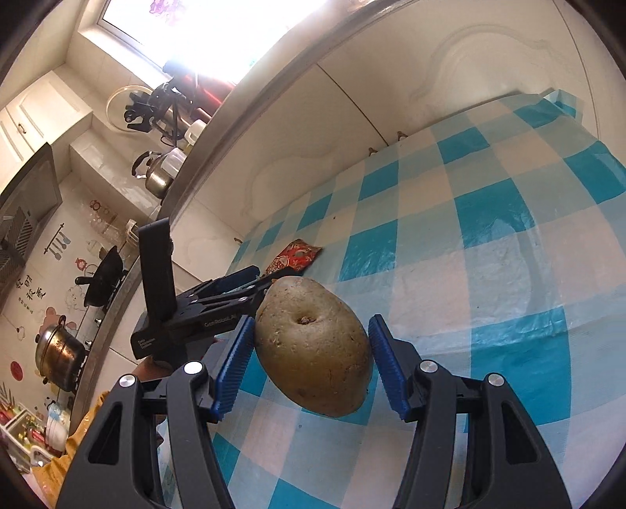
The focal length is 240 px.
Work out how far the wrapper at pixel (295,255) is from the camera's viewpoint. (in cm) about 27.4 centimetres
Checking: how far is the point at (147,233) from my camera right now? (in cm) about 16.5 centimetres
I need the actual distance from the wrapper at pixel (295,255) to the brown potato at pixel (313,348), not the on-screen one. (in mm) about 182 millimetres
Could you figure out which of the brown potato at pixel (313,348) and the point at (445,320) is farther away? the point at (445,320)
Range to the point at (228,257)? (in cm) about 67.9 centimetres
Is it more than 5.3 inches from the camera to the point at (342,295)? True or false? true
